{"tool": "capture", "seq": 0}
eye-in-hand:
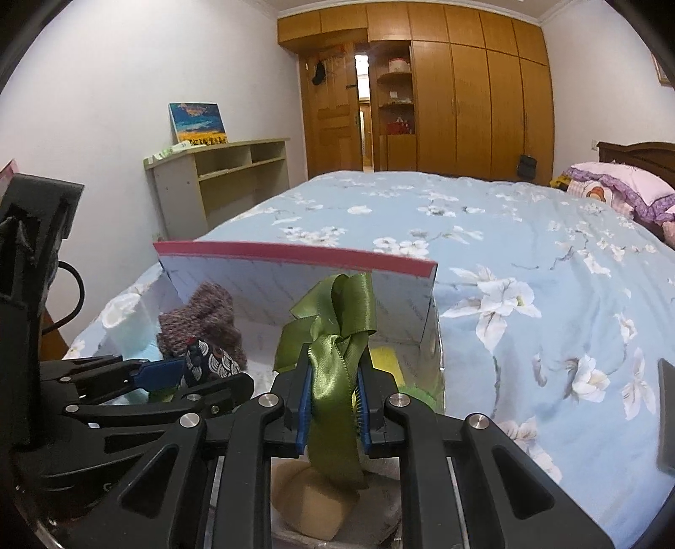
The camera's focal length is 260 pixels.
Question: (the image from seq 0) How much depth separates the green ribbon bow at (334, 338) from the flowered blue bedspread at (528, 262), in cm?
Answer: 22.8 cm

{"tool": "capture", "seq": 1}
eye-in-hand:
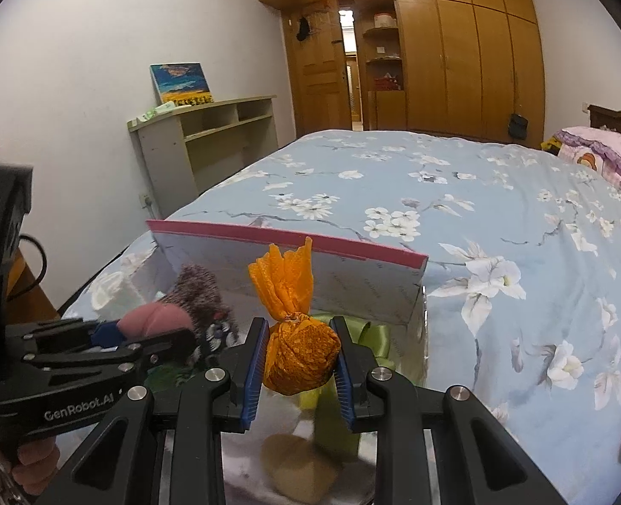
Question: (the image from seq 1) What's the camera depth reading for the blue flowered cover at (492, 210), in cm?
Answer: 40.0 cm

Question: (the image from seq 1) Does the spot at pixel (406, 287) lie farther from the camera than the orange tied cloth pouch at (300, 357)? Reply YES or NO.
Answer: YES

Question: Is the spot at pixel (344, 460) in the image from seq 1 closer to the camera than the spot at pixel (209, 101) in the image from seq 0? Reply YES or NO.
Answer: YES

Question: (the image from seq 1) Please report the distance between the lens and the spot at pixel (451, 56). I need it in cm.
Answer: 175.9 cm

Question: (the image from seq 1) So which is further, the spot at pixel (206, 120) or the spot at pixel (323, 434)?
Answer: the spot at pixel (206, 120)

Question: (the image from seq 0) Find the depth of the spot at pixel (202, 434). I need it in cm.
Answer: 6.0 cm

